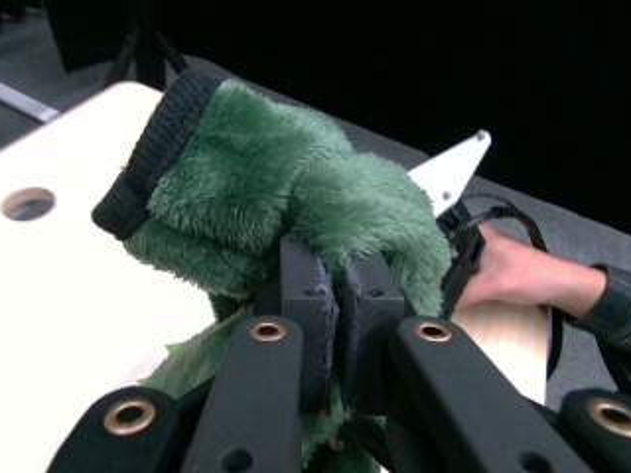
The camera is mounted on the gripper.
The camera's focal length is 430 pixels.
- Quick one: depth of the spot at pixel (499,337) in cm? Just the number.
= 42.3
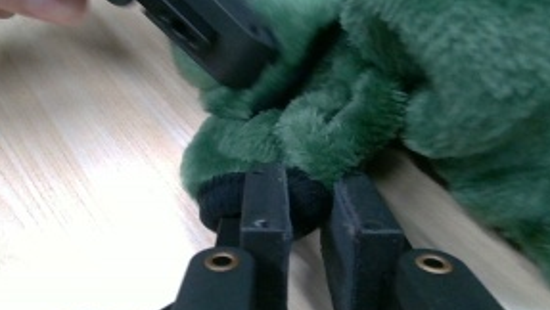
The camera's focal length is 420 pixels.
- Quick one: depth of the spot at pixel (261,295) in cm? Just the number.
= 7.3
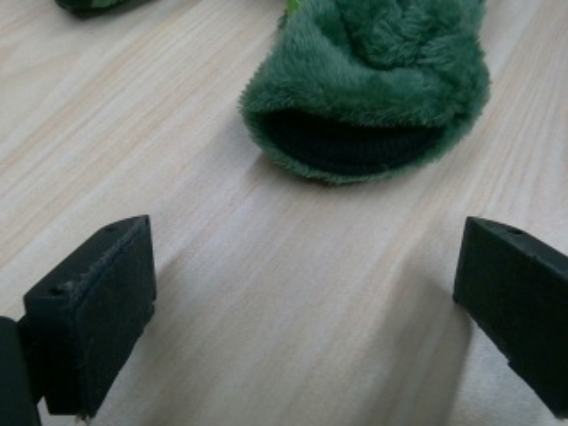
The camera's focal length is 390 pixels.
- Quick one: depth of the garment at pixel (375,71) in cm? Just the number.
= 10.3
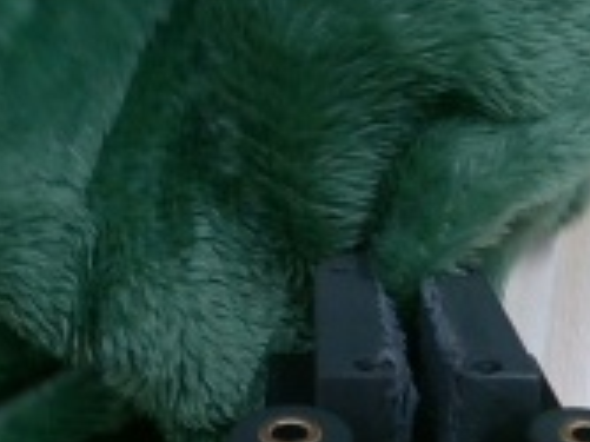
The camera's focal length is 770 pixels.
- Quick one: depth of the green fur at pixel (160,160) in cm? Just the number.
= 12.1
